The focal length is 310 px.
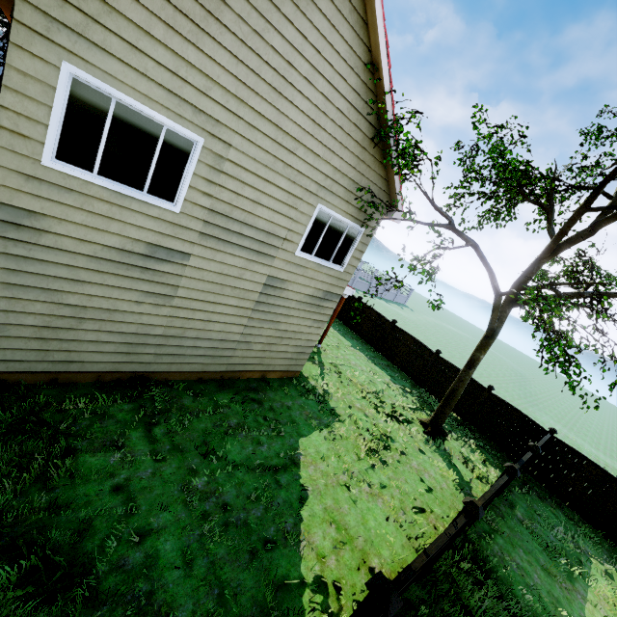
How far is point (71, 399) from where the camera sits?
19.6ft

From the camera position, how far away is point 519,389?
1064 inches

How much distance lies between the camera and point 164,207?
18.6ft

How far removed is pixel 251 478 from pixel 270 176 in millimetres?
6231

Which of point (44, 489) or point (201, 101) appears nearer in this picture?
point (44, 489)

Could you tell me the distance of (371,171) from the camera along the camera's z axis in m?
8.05

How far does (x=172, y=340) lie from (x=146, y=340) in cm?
56

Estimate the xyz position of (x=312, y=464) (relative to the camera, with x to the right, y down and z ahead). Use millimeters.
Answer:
(103, 3710, 7352)

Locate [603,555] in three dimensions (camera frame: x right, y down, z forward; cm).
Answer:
(910, 761, 950)

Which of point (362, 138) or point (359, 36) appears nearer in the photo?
point (359, 36)

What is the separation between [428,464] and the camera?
962cm

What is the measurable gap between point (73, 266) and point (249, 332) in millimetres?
4151

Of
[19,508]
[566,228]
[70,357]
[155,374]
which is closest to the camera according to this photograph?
[19,508]

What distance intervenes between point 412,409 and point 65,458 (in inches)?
451

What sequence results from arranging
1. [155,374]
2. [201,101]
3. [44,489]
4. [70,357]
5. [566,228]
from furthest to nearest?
[566,228], [155,374], [70,357], [201,101], [44,489]

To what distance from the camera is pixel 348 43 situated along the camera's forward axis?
6.10m

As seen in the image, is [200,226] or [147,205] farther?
[200,226]

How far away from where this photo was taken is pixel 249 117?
225 inches

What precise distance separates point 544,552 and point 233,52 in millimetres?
13591

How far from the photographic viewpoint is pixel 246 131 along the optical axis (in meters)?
5.82

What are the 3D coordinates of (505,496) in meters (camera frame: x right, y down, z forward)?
(6.29, 5.98, 9.84)

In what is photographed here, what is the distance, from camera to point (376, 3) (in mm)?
5746

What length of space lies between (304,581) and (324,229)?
7240 millimetres
